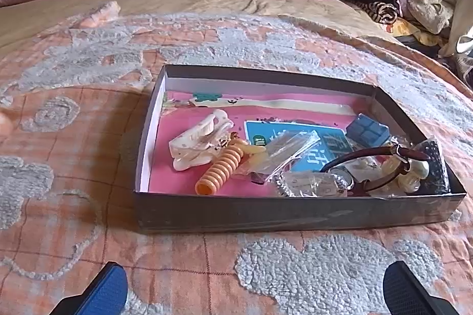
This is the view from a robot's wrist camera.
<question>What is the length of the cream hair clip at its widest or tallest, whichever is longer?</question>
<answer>68 mm</answer>
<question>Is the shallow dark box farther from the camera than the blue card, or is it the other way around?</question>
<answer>the blue card</answer>
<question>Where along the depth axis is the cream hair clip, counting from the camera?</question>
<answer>271 mm</answer>
